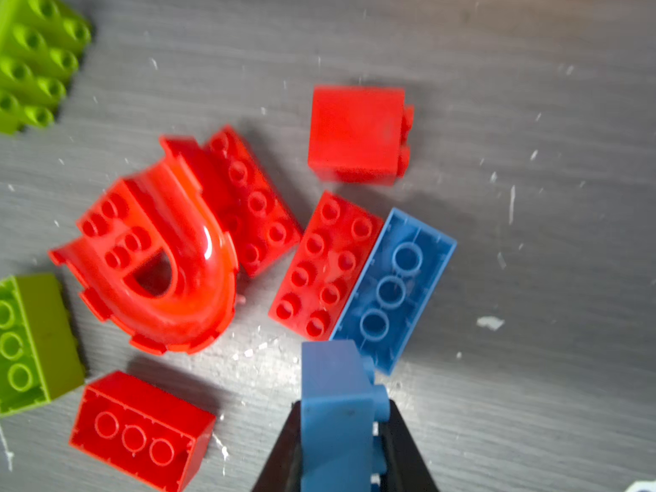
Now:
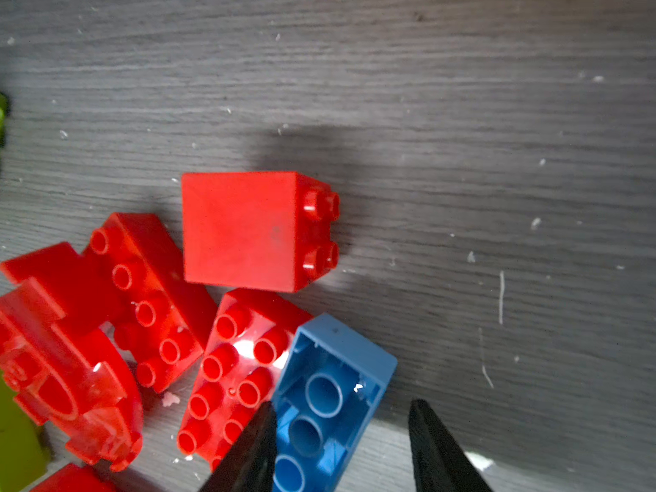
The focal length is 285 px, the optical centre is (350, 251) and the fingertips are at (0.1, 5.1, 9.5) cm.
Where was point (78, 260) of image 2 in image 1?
[200, 153]
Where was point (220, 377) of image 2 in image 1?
[321, 252]
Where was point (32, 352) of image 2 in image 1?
[149, 227]
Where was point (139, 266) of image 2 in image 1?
[248, 167]
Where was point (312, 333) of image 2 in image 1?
[399, 212]
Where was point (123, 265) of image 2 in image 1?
[237, 164]
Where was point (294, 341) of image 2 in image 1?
[387, 221]
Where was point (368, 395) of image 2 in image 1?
[443, 252]
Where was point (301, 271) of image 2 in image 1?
[400, 160]
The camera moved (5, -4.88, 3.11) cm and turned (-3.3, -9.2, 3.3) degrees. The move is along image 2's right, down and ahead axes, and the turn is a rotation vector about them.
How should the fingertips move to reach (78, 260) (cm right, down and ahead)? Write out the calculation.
In image 1: (200, 153)
Lens distortion: small
With the camera's turn undone = (200, 153) rotated by (3.3, 9.2, -3.3) degrees = (247, 149)
Parallax in x = 247 − 78 = 169 px
Pixels from centre = 247 − 350 = -103 px
Depth = (focal length × move right − pixels from centre × move ahead) / parallax = (285 × 5 − (-103) × 3.11) / 169 = (1425 − (-320.33)) / 169 = 1745.33 / 169 = 10.3 cm
Right of the camera = (x − centre x) × depth / focal length = (78 − 350) × 10.3 / 285 = -9.8 cm
Down from the camera = (y − centre y) × depth / focal length = (260 − 251) × 10.3 / 285 = 0.3 cm
From the fingertips = (right, down, depth) − fingertips = (-9.8, 0.3, 10.3) − (0.1, 5.1, 9.5) = (-9.9, -4.8, 0.8) cm
Between the fingers? no
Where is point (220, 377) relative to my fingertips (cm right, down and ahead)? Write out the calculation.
In image 1: (321, 252)
Lens distortion: small
With the camera's turn undone = (321, 252) rotated by (3.3, 9.2, -3.3) degrees = (366, 236)
Parallax in x = 366 − 220 = 146 px
Pixels from centre = 366 − 350 = 16 px
Depth = (focal length × move right − pixels from centre × move ahead) / parallax = (285 × 5 − 16 × 3.11) / 146 = (1425 − 49.76) / 146 = 1375.24 / 146 = 9.4 cm
Right of the camera ≈ -4.3 cm
Down from the camera ≈ 3.9 cm
From the fingertips = (right, down, depth) − fingertips = (-4.3, 3.9, 9.4) − (0.1, 5.1, 9.5) = (-4.4, -1.2, -0.1) cm
Between the fingers? maybe
